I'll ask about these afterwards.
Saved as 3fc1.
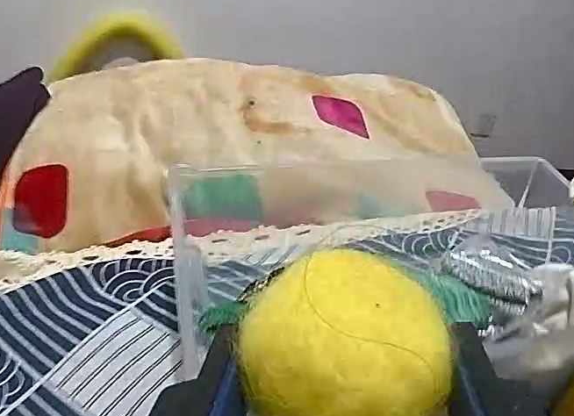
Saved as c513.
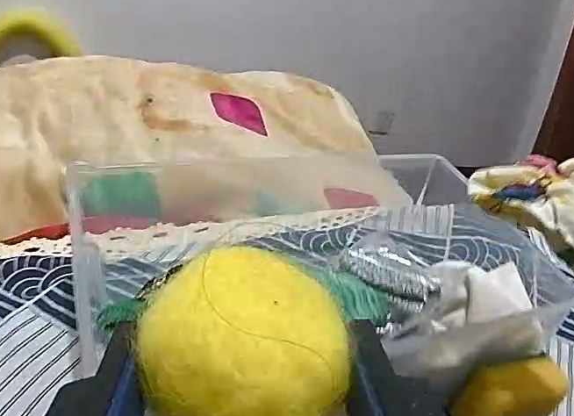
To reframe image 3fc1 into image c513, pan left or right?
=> Right
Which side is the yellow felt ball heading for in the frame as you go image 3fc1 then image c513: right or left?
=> Left
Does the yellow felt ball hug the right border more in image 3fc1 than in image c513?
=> Yes
